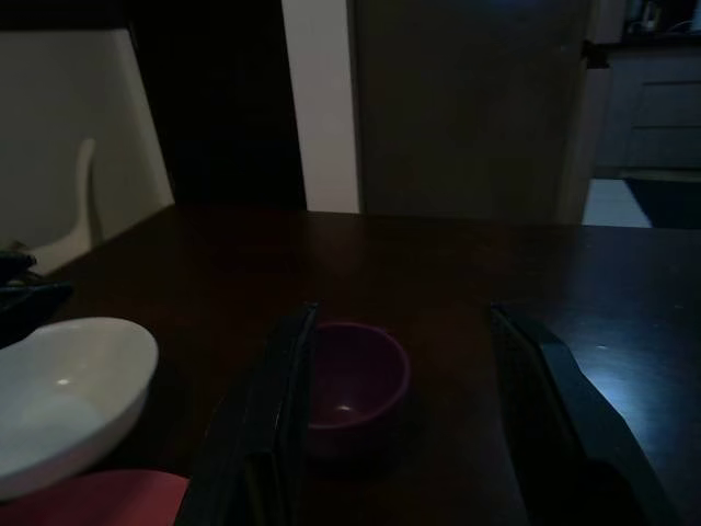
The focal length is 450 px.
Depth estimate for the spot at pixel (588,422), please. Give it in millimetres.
About 69 millimetres
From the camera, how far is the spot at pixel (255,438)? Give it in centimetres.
About 6.6 centimetres
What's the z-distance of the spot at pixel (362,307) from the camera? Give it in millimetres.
About 447 millimetres
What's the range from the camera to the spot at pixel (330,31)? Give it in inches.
About 32.4 inches
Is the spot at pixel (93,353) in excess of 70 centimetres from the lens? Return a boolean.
False
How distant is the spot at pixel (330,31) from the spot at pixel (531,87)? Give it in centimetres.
About 39.2 centimetres
